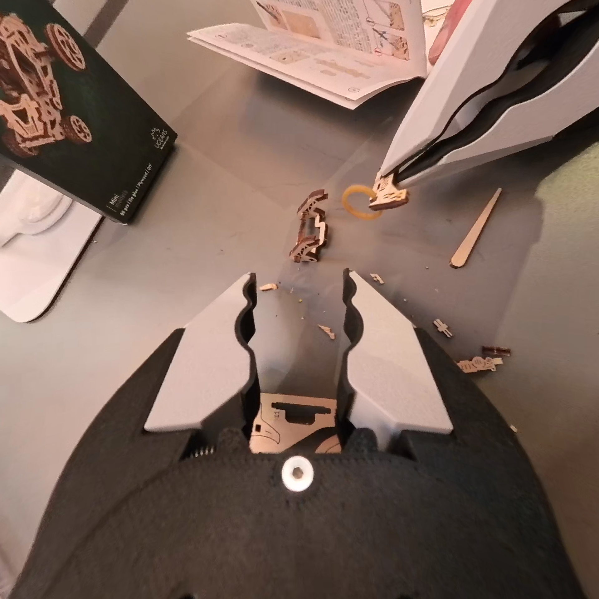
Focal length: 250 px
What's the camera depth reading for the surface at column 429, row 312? 14.0 cm
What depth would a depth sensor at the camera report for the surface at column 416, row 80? 18.1 cm
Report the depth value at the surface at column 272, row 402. 14.9 cm
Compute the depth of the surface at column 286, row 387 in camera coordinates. 15.1 cm
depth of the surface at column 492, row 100 10.9 cm
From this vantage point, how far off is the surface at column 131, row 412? 6.4 cm
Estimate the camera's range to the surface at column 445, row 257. 14.6 cm
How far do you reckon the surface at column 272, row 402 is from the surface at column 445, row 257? 13.2 cm
